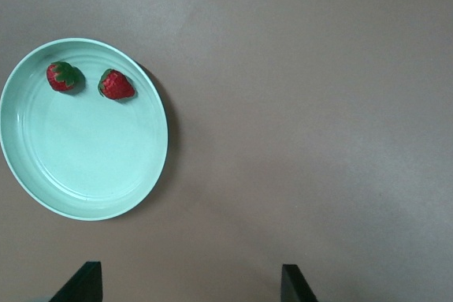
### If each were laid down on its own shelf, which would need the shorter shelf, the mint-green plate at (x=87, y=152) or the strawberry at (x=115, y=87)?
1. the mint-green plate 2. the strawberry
2

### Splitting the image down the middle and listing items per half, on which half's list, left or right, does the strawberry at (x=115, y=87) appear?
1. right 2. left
2

